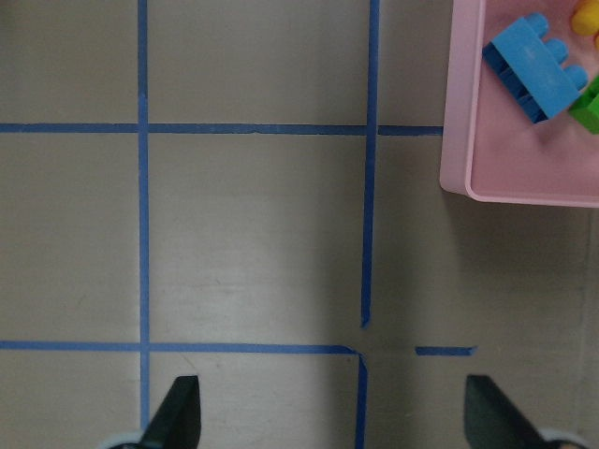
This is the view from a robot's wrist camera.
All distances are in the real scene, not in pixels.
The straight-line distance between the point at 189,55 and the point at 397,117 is 8.9 inches.
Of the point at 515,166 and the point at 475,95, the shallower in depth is the point at 475,95.
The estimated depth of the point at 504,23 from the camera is 17.5 inches.
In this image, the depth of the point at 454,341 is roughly 18.7 inches.
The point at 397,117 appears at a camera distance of 17.9 inches.
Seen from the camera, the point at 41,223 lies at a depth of 18.3 inches.
